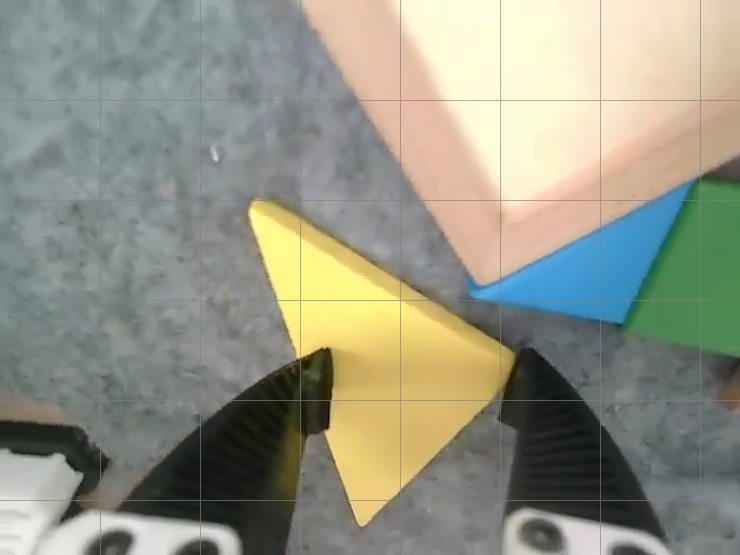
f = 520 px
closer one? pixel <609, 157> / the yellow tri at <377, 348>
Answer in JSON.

{"value": "pixel <609, 157>"}

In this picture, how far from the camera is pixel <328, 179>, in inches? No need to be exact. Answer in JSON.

{"value_in": 4}

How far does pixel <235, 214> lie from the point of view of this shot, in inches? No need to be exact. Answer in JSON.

{"value_in": 4}

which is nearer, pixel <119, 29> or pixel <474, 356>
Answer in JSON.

{"value": "pixel <119, 29>"}

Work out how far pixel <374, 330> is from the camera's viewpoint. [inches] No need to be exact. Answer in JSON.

{"value_in": 5}

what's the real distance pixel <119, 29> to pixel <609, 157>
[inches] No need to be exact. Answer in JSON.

{"value_in": 4}

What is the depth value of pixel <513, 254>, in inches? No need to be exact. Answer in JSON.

{"value_in": 4}

